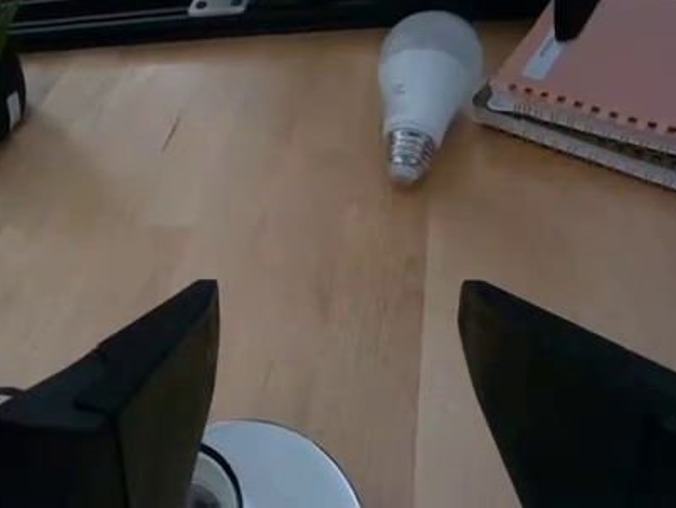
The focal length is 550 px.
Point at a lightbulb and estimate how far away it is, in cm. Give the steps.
Pixel: (431, 51)
Endpoints: (384, 97), (470, 97)
Apparent size = 470 - 384 = 86 px
Actual size: about 5.0 cm
Depth = focal length * actual size / apparent size = 550 * 5.0 / 86 = 32.0 cm
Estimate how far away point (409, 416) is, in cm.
21.3
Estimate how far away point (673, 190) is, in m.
0.261
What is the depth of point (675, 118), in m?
0.257
